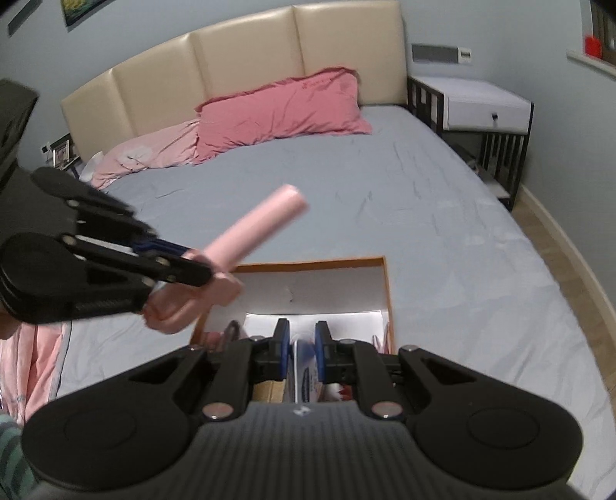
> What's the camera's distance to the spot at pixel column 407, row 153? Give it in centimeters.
From the viewpoint of this photo, the spot at pixel column 407, row 153 is 67.3 cm away.
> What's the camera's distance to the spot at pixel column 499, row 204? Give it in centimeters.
From the viewpoint of this photo, the spot at pixel column 499, row 204 is 48.9 cm away.
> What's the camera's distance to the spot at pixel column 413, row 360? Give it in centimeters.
From the viewpoint of this photo, the spot at pixel column 413, row 360 is 7.9 cm away.
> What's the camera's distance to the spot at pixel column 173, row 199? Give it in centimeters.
From the viewpoint of this photo, the spot at pixel column 173, row 199 is 69.2 cm away.
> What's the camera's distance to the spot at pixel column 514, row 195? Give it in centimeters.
From the viewpoint of this photo, the spot at pixel column 514, row 195 is 94.0 cm away.
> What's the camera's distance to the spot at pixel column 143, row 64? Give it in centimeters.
From the viewpoint of this photo, the spot at pixel column 143, row 64 is 76.6 cm away.
